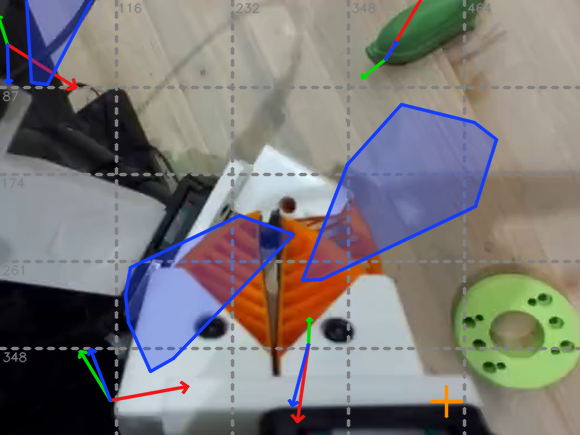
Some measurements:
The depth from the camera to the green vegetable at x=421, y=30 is 34 centimetres.
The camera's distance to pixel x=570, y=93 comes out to 34 centimetres.
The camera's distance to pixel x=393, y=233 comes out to 39 centimetres.
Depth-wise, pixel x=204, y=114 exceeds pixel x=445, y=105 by 6 centimetres.
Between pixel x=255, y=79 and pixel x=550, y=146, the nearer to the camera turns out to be pixel x=550, y=146.
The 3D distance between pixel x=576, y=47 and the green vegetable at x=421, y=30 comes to 12 centimetres.
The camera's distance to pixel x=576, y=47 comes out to 34 centimetres.
